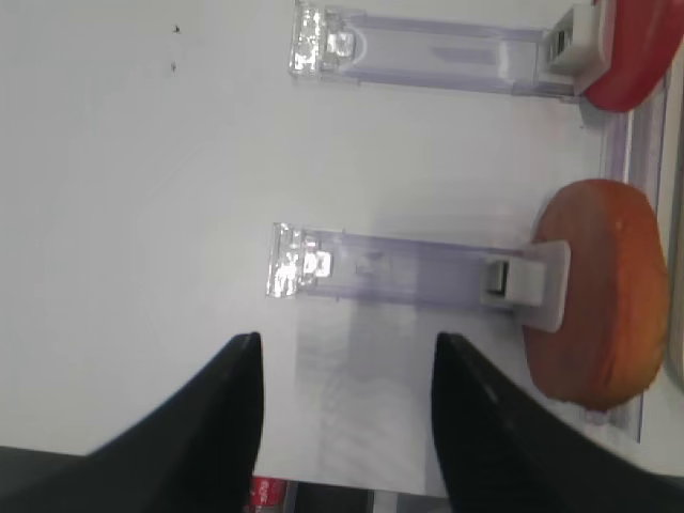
Looking through the camera, the spot at (60,95) is about 10.9 in away.
The scene depth at the spot at (140,114) is 10.8 in.
The actual distance between the spot at (2,280) and the spot at (548,82) is close to 11.7 in.
The scene depth at the spot at (552,153) is 10.7 in.
Measured from the camera, the spot at (2,280) sits behind the spot at (91,466) by 8.1 in.
Along the camera's viewing axis, the spot at (527,87) is 10.7 in out.
